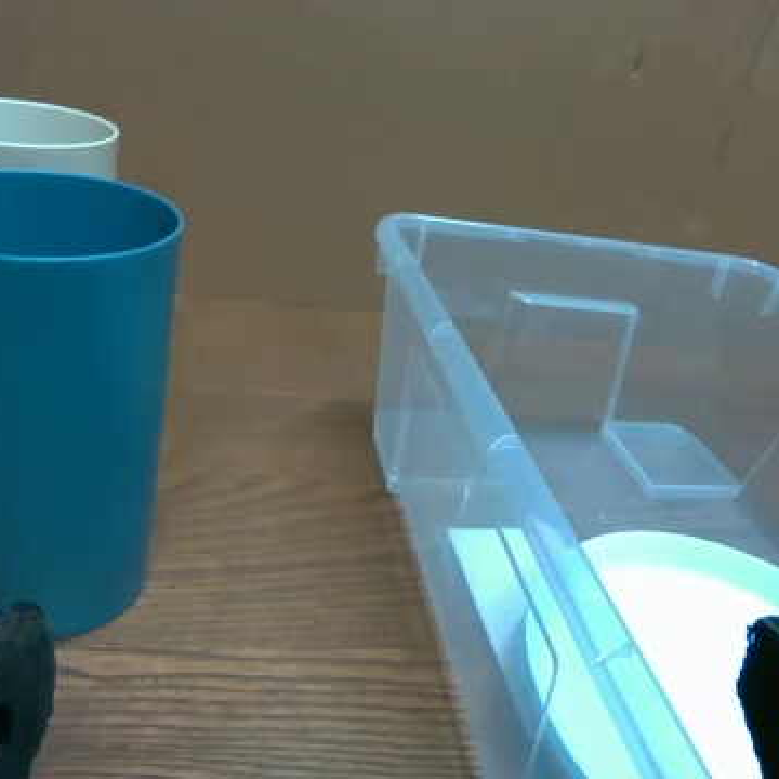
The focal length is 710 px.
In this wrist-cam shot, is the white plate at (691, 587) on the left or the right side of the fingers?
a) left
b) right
b) right
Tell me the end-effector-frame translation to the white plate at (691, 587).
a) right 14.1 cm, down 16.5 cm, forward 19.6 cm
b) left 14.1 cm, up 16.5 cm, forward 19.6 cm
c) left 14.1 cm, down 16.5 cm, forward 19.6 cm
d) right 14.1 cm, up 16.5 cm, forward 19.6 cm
a) right 14.1 cm, down 16.5 cm, forward 19.6 cm
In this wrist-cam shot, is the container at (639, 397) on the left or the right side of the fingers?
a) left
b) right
b) right
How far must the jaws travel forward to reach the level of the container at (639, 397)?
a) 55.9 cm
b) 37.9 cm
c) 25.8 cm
b) 37.9 cm
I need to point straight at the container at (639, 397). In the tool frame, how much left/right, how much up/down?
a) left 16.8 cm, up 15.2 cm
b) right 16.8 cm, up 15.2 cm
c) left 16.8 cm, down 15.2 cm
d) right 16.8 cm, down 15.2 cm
d) right 16.8 cm, down 15.2 cm
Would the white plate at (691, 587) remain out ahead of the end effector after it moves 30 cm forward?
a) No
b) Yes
a) No
